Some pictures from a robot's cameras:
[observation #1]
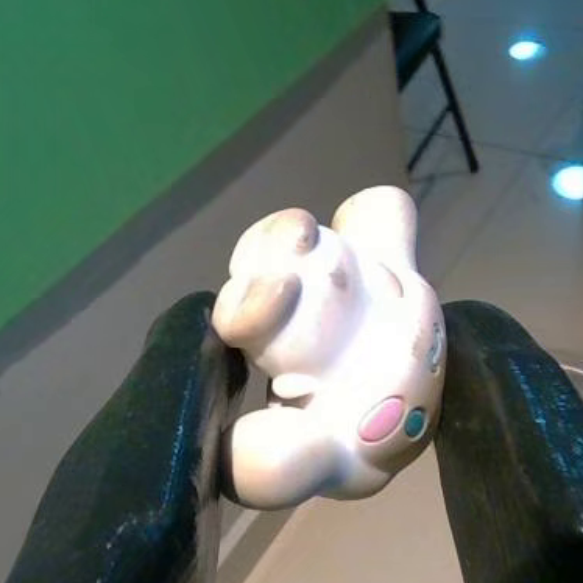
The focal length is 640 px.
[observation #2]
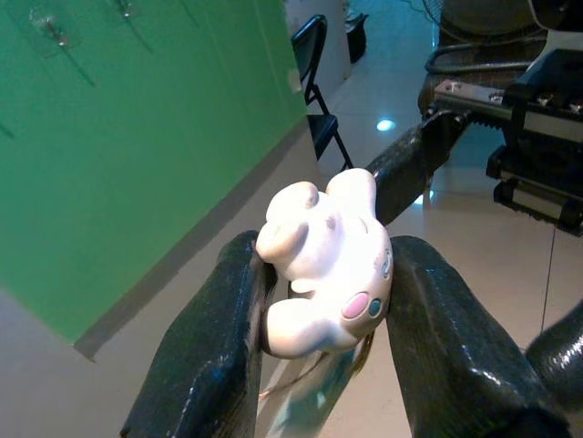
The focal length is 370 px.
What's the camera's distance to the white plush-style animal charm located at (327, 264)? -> 8.4 cm
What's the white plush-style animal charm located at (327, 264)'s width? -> 2.7 cm
